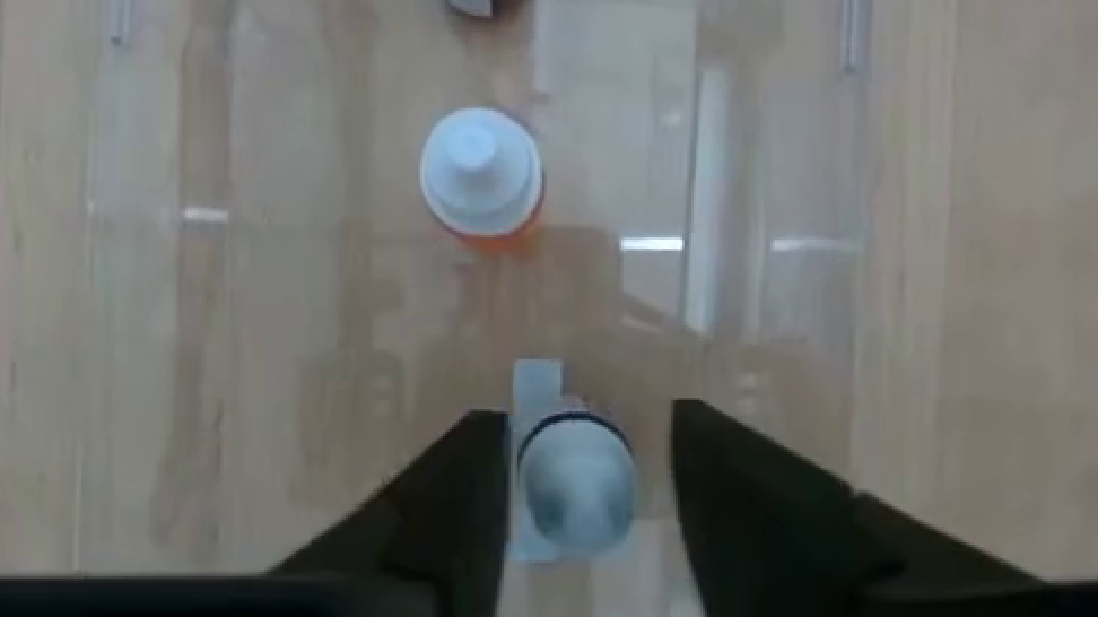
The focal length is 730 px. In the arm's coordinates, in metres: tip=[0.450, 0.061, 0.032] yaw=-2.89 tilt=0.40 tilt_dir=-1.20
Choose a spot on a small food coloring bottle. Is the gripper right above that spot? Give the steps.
Small food coloring bottle: pixel (572, 484)
Going straight down, the gripper lands at: (590, 427)
Offset right in the image ≈ -0.003 m
Offset up in the image ≈ -0.007 m
Image right, in the arm's axes = (cos(yaw), sin(yaw)) = (cos(-2.89), sin(-2.89)) = (-0.969, -0.249)
Image up, in the arm's axes = (-sin(yaw), cos(yaw)) = (0.249, -0.969)
Move = offset right × image right + offset up × image up = -0.003 × (-0.969, -0.249) + (-0.007) × (0.249, -0.969) = (0.001, 0.008) m
Target = tip + move = (0.450, 0.061) + (0.001, 0.008) = (0.451, 0.069) m
Distance to move = √(0.001² + 0.008²) = 0.008 m
Lined up (within 0.02 m)? 0.008 < 0.02, so yes
